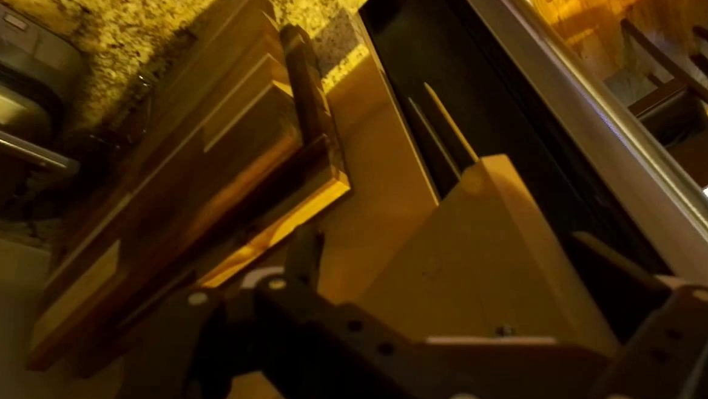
Looking at this photo, what's the depth of the surface at <36, 8>?
Answer: ~56.1 centimeters
At what distance from the camera does the surface at <439, 174> appear?
Answer: ~46.5 centimeters
quick check: the surface at <407, 363> or the surface at <35, 341> closer to cam?
Answer: the surface at <407, 363>
Where along the depth axis is the surface at <683, 310>, counting from the camera?
Answer: ~10.3 centimeters
Between the surface at <36, 8> and the surface at <683, 310>, how far is it?
Answer: ~70.9 centimeters
The surface at <697, 356> and the surface at <407, 363>: distance?
Answer: ~5.7 centimeters
How far is the surface at <35, 341> from the surface at <440, 384>?
Answer: ~62.5 centimeters
